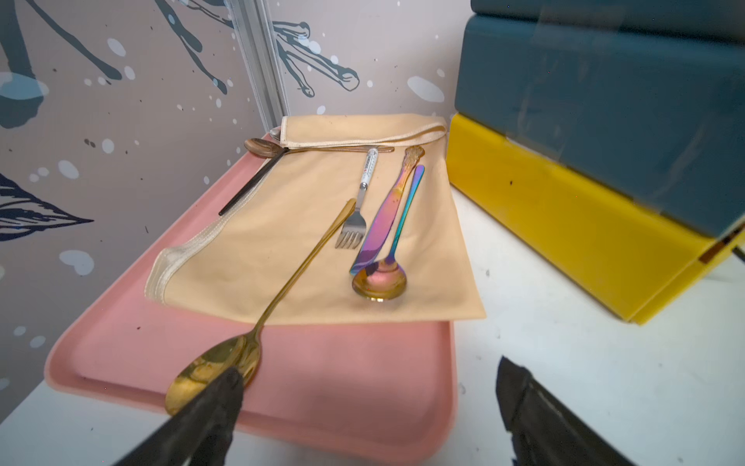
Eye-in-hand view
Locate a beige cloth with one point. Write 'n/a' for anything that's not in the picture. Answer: <282, 241>
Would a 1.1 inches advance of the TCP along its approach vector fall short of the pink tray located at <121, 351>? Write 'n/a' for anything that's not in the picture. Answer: yes
